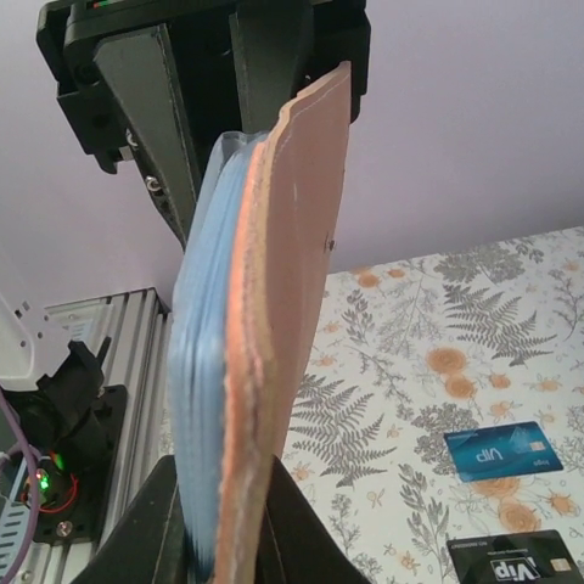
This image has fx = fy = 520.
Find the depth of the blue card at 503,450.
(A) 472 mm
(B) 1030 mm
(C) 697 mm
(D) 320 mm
A
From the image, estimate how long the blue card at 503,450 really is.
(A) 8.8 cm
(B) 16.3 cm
A
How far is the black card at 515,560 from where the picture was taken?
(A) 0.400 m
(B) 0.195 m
A
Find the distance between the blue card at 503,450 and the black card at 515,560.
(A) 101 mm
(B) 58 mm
A
